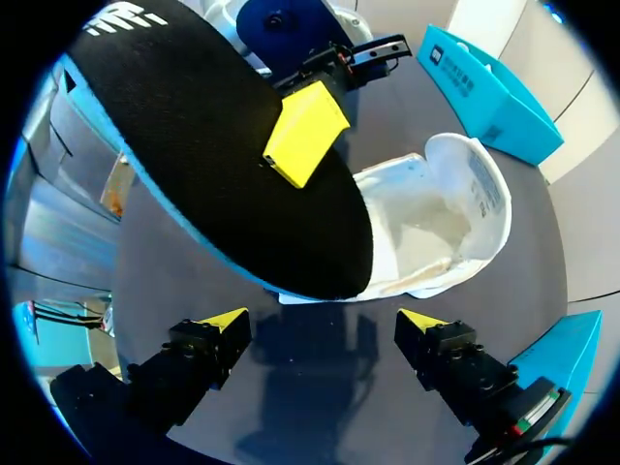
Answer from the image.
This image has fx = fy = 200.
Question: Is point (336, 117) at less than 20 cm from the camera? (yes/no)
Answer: yes

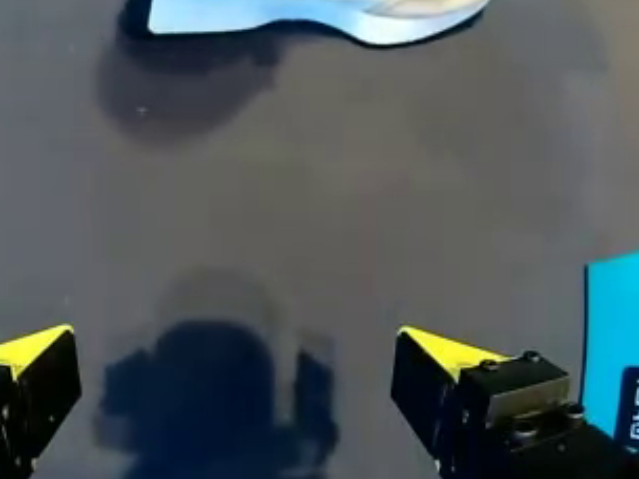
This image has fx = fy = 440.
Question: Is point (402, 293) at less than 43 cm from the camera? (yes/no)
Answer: yes

